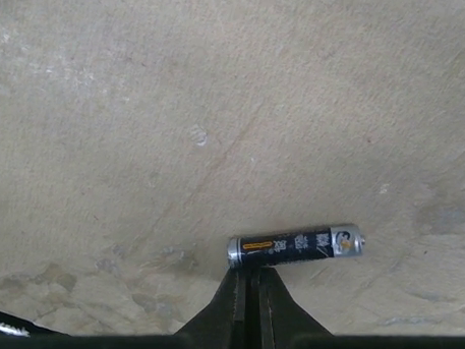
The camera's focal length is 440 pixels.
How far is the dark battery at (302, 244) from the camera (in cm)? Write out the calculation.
Actual span: about 4.3 cm
Edges: (228, 253), (362, 238)
Span in the image = sqrt((362 - 228)^2 + (253 - 238)^2) = 135 px
Distance = focal length * actual span / span in the image = 440 * 4.3 / 135 = 14.0 cm
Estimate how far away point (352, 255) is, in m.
0.140
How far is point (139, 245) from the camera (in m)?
0.149
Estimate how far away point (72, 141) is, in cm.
13.2
